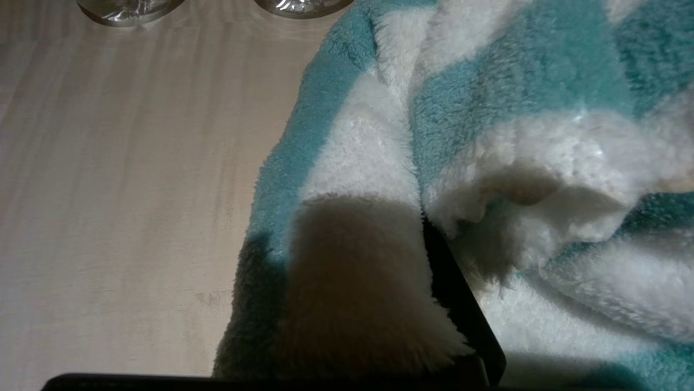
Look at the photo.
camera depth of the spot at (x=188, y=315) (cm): 12.4
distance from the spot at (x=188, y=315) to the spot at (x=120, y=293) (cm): 2.8
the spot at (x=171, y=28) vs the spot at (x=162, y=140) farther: spot at (x=171, y=28)
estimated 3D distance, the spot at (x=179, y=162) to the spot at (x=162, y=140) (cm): 1.4
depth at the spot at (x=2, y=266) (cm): 13.2
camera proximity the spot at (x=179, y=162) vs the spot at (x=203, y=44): spot at (x=179, y=162)
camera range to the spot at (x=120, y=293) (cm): 12.8
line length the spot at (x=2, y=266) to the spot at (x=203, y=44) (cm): 12.3
